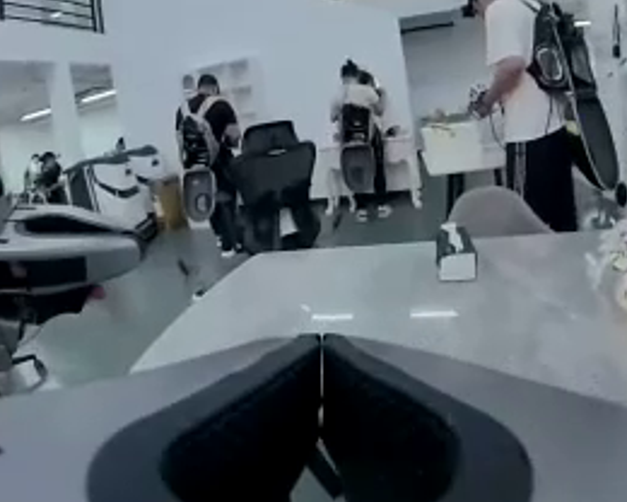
Operator: Find the distance between the pale chair at (x=497, y=213) and the camera.
Robot: Around 1.25 metres.
Operator: Where along the depth axis is the white counter at (x=529, y=334), counting from the camera?
Robot: Around 0.63 metres.
Operator: how far the point at (x=102, y=20) from the white counter at (x=529, y=334)
Robot: Around 5.81 metres.
Operator: What depth would a depth sensor at the camera report for the point at (x=288, y=13)?
Robot: Around 3.40 metres.
Operator: Depth of the point at (x=15, y=365) from the viewer?
Robot: Around 2.00 metres.
